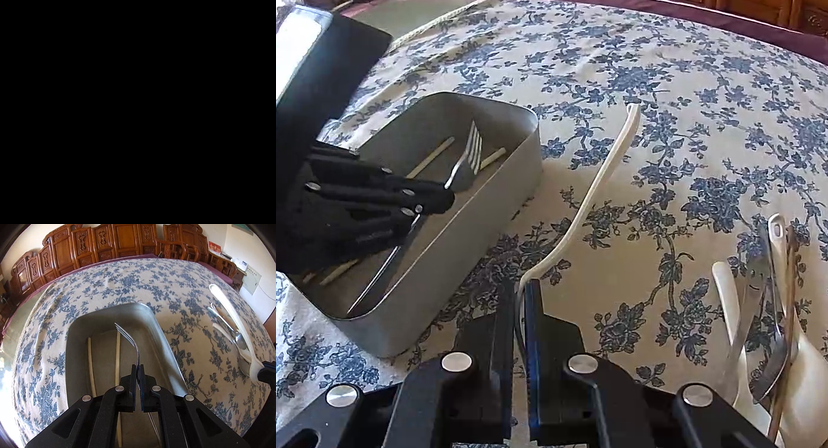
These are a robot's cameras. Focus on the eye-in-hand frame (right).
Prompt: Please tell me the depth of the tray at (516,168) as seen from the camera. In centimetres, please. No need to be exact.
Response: 25 centimetres

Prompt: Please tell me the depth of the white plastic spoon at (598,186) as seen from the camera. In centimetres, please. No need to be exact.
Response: 29 centimetres

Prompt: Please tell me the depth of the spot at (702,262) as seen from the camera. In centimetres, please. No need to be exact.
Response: 24 centimetres

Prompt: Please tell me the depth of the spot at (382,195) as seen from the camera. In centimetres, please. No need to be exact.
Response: 18 centimetres

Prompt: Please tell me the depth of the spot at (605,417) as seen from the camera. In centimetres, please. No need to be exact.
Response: 7 centimetres

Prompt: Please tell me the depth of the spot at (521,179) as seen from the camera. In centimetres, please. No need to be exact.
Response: 26 centimetres

